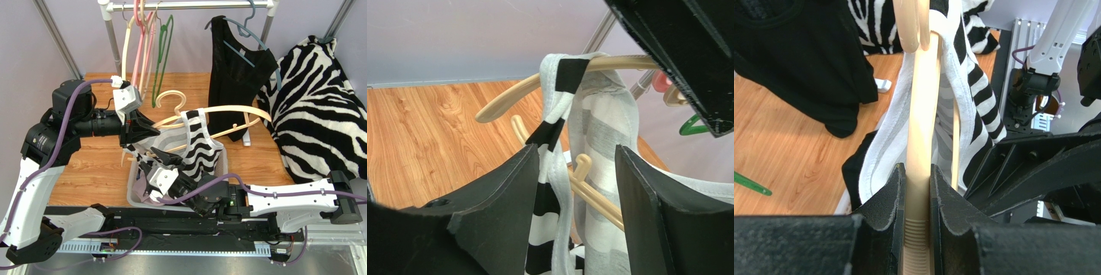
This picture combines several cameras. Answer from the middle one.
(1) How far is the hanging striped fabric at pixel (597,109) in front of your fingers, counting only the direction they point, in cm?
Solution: Still 3.4 cm.
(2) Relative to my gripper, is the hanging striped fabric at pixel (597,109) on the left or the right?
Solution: Right.
